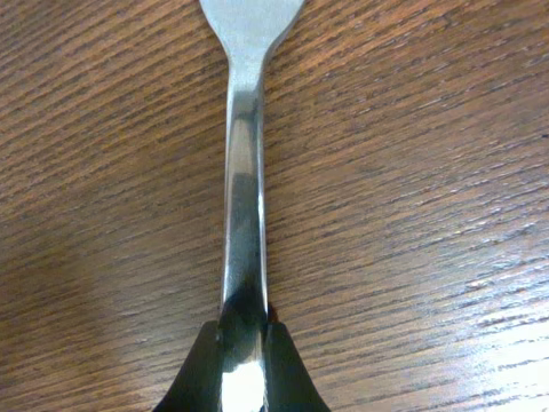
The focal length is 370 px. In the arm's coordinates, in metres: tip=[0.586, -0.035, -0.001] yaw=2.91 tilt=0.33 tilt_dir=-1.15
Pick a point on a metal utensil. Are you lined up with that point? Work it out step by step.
Metal utensil: pixel (245, 172)
Spot straight below the gripper: (240, 340)
Error right in the image ≈ 0.002 m
Error up in the image ≈ 0.044 m
Image right, in the arm's axes = (cos(yaw), sin(yaw)) = (cos(2.91), sin(2.91)) = (-0.973, 0.230)
Image up, in the arm's axes = (-sin(yaw), cos(yaw)) = (-0.230, -0.973)
Move = error right × image right + error up × image up = 0.002 × (-0.973, 0.230) + 0.044 × (-0.230, -0.973) = (-0.012, -0.042) m
Goal = tip + move = (0.586, -0.035) + (-0.012, -0.042) = (0.574, -0.077) m
Distance to move = √((-0.012)² + (-0.042)²) = 0.044 m
Lined up (within 0.02 m)? 0.044 ≥ 0.02, so no
